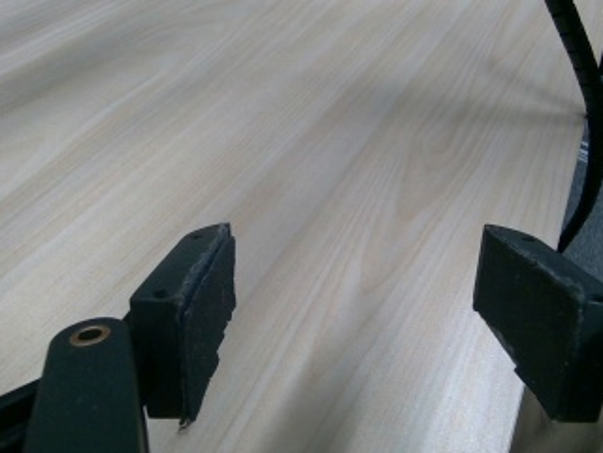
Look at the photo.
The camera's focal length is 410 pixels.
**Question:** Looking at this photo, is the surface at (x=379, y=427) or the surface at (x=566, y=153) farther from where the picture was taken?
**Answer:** the surface at (x=566, y=153)

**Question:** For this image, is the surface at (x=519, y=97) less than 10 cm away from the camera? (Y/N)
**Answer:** N

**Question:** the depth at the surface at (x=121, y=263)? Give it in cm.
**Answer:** 16.3 cm

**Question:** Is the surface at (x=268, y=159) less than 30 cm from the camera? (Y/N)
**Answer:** Y

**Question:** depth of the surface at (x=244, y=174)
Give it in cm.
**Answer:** 19.4 cm

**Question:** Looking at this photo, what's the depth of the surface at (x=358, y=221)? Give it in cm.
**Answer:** 18.2 cm

